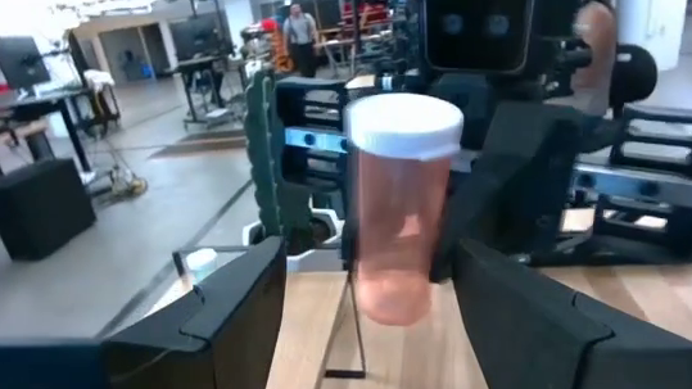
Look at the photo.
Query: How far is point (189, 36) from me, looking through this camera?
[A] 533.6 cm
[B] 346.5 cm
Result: [A]
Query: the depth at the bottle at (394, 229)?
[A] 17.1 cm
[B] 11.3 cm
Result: [B]
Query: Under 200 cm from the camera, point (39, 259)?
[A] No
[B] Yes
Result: [A]
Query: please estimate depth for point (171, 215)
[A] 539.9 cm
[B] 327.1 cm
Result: [B]
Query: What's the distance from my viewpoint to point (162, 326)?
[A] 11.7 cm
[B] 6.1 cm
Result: [B]
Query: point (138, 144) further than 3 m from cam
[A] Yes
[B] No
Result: [A]
